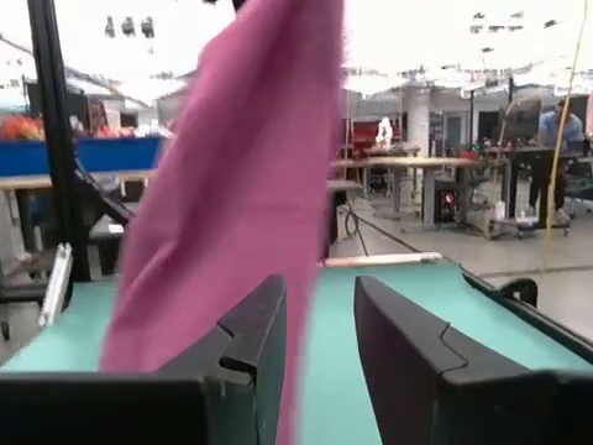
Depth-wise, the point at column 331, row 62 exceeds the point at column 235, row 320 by 86 millimetres.
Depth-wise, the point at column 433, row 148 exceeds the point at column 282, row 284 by 4680 millimetres.
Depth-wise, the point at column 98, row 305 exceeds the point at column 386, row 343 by 543 millimetres.
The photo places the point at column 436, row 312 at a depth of 600 millimetres.
